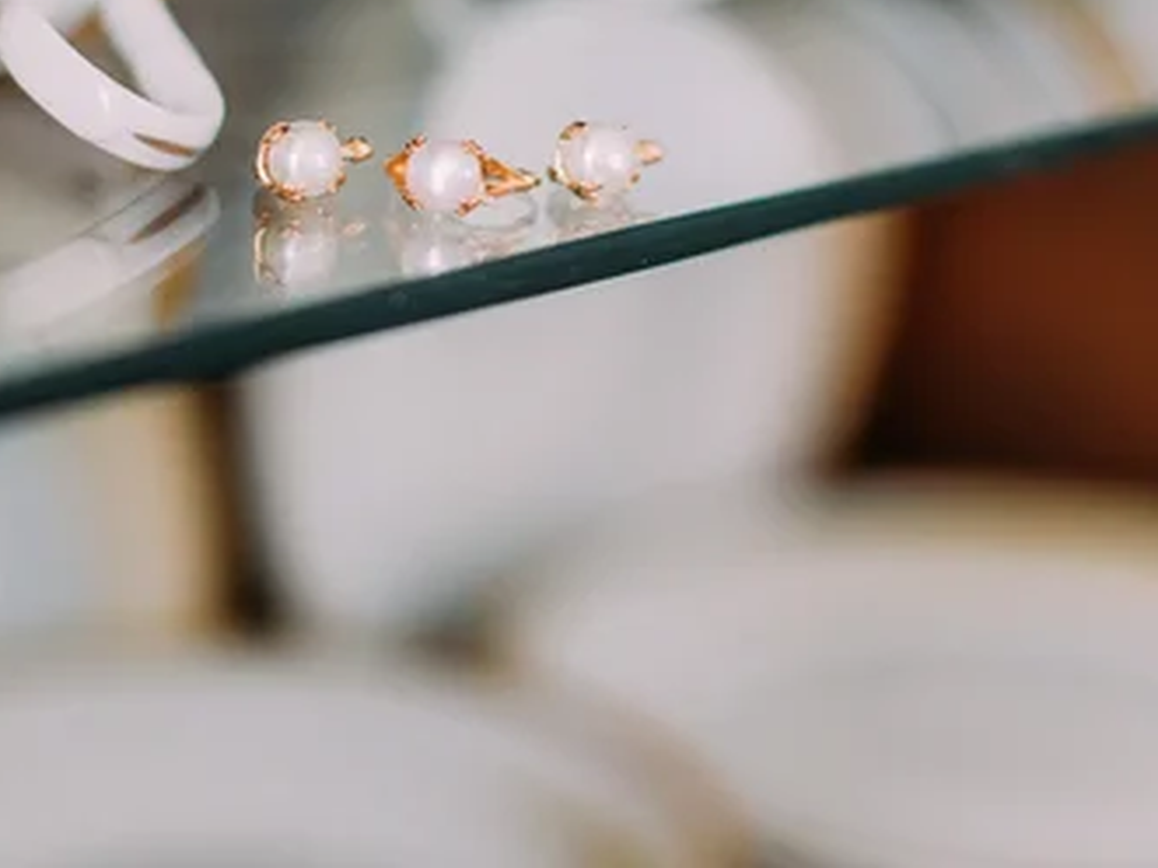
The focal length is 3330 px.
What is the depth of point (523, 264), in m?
0.407
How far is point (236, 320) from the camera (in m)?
0.381
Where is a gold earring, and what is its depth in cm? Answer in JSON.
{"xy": [456, 176], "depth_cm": 42.1}
